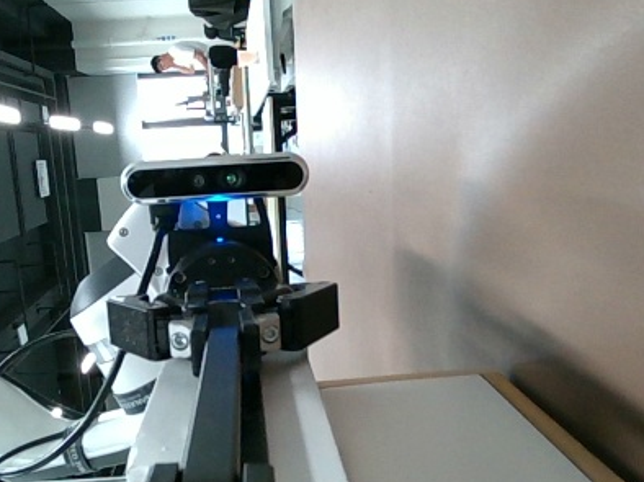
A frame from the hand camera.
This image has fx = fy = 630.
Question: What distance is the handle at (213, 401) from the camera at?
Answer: 0.187 meters

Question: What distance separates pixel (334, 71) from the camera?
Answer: 0.953 meters

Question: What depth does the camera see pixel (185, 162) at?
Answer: 0.355 meters

